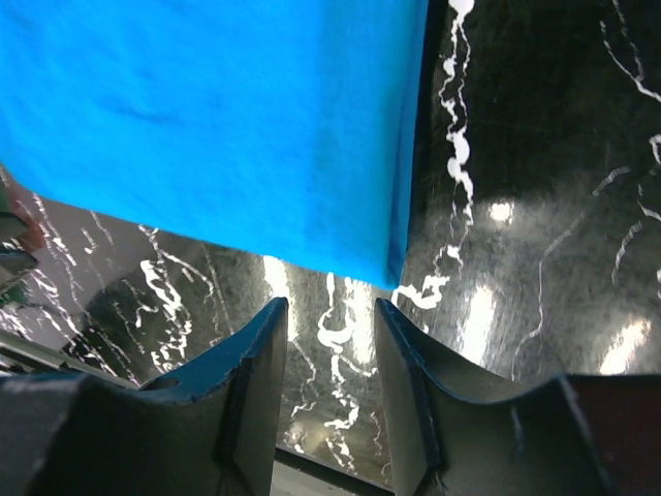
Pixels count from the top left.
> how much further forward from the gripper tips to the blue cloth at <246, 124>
0.042m.
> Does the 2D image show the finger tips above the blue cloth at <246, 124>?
No.
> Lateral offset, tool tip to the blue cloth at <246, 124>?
0.029m to the left.
